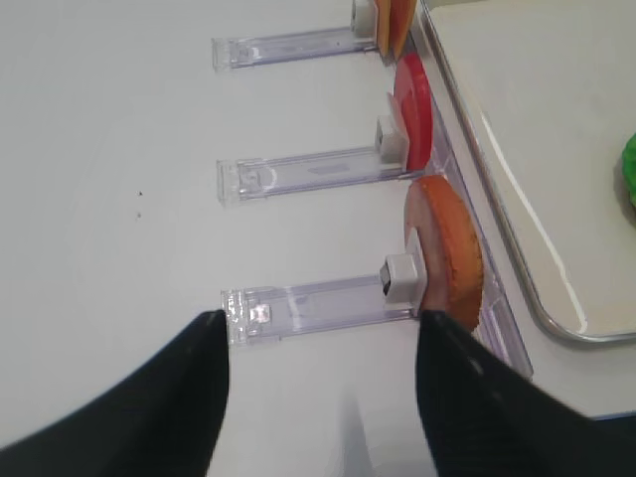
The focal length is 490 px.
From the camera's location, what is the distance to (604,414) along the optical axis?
28.7 cm

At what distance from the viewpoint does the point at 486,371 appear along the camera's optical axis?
0.087m

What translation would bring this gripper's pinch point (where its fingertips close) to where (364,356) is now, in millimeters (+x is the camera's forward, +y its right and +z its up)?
(187, 27, -60)

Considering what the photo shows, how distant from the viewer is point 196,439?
0.312ft

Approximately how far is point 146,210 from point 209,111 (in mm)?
107

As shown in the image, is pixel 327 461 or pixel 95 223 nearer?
pixel 327 461

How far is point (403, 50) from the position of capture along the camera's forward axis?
0.446 metres

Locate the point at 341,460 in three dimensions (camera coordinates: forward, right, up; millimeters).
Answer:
(277, 13, -138)

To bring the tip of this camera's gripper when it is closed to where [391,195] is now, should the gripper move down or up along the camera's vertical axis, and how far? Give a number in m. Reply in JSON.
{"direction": "up", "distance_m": 0.044}

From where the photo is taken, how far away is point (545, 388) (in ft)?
0.970

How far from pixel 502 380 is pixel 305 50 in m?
0.423

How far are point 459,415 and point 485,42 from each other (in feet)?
1.422

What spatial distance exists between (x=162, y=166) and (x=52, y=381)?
17.3cm

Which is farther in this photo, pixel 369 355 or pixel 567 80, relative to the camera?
pixel 567 80

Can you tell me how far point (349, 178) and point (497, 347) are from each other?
16.0 cm

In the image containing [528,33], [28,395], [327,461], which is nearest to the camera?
[327,461]

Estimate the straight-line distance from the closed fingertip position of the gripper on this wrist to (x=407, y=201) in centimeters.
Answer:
19.1

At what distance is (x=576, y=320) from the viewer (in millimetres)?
316

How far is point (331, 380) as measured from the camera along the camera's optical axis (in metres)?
0.301

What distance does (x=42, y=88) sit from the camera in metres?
0.449

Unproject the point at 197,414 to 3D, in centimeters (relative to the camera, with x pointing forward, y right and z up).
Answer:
(9.5, -2.4, -3.8)

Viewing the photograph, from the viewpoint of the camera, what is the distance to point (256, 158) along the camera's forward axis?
1.295 ft

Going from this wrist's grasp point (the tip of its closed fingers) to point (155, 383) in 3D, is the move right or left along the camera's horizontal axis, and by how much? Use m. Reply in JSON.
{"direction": "left", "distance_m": 0.029}

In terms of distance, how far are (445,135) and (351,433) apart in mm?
238

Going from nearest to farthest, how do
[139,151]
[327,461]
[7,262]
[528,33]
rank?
[327,461] → [7,262] → [139,151] → [528,33]

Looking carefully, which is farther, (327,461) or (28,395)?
(28,395)

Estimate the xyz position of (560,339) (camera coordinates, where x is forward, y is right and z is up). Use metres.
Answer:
(0.309, 0.152, -0.077)
